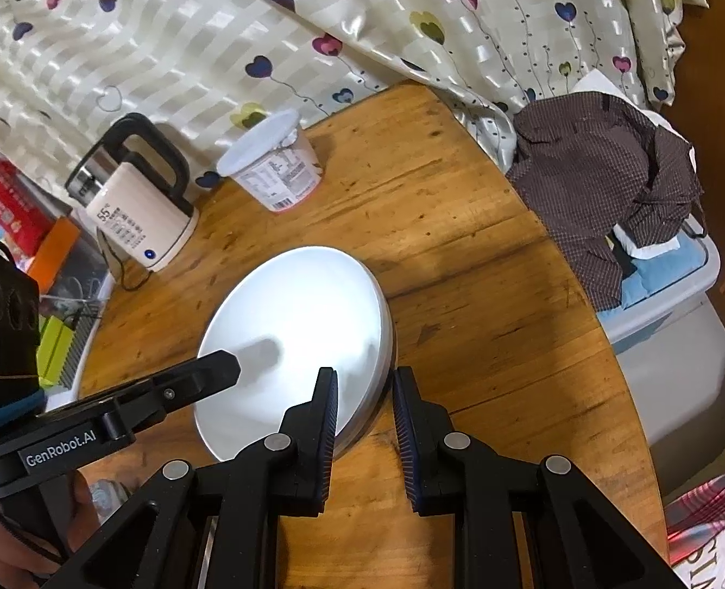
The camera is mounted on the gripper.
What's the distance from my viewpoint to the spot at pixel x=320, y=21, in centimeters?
~35.5 centimeters

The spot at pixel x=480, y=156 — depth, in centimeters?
~28.5 centimeters

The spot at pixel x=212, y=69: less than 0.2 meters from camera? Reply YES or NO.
NO

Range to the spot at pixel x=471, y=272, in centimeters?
~22.5 centimeters

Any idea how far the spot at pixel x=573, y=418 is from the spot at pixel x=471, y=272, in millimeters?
~120 millimeters

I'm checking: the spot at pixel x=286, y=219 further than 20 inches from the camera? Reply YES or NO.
NO

